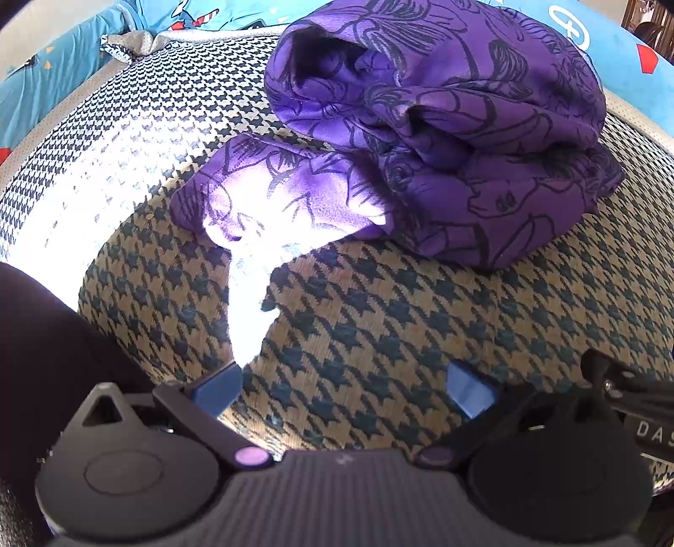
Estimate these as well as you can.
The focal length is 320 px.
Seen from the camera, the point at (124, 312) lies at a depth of 0.187 metres.
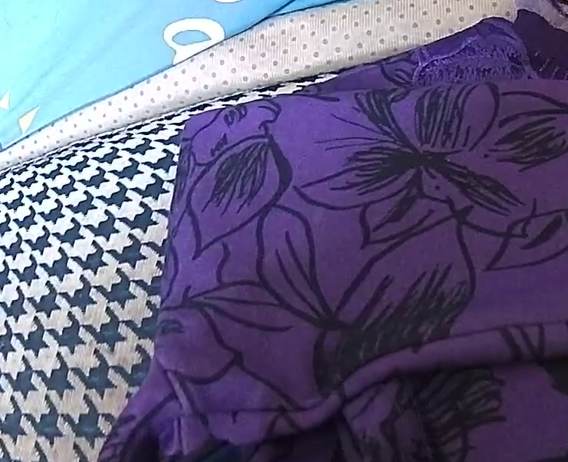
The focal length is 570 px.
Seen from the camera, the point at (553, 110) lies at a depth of 0.207 metres.
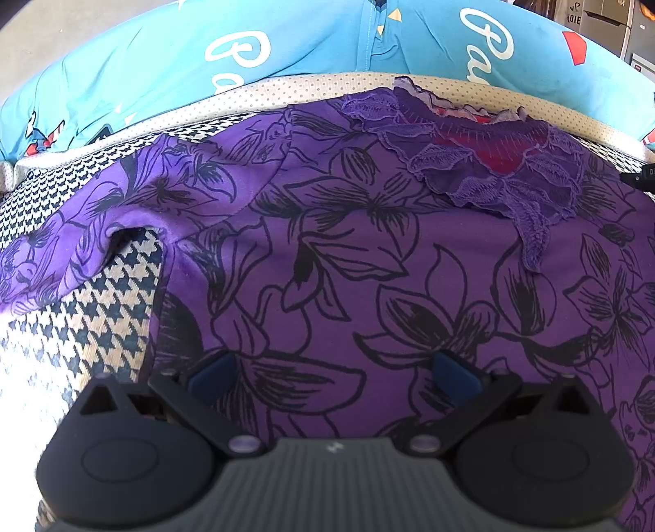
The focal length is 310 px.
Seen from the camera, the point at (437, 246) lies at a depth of 0.179 metres.
